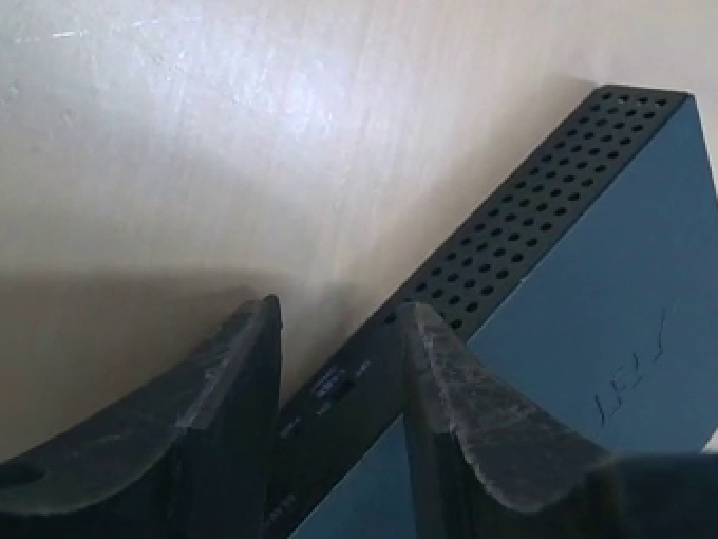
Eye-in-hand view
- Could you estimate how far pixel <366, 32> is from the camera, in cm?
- roughly 15.3 cm
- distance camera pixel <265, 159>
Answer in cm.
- roughly 14.6 cm
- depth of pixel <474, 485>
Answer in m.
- roughly 0.071 m
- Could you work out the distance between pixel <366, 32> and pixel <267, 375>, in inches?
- roughly 2.6 in
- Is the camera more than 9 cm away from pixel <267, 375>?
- yes
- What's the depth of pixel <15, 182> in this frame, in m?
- roughly 0.121 m
